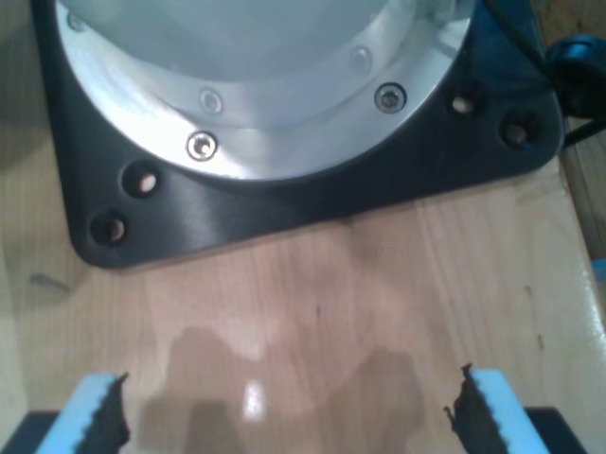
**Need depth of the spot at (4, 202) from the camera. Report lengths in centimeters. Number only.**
18.2

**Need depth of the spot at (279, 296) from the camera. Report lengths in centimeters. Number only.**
17.0

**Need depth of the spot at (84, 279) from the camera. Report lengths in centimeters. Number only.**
17.6

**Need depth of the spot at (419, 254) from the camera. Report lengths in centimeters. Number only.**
16.8

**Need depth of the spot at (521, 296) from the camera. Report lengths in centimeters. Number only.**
16.5

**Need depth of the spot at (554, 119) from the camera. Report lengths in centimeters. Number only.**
16.5

